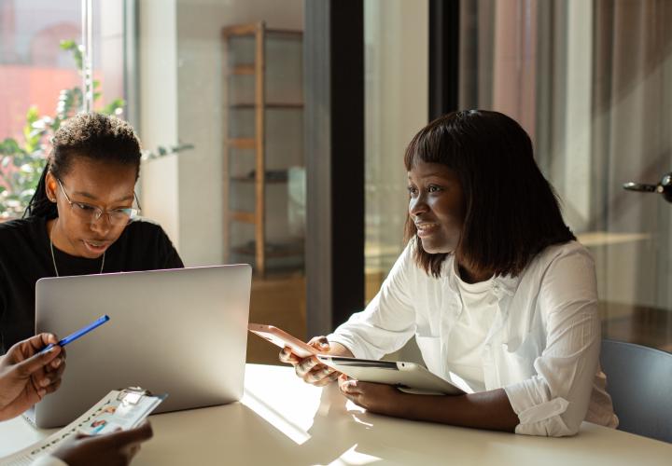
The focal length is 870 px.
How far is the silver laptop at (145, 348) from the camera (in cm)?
152.3
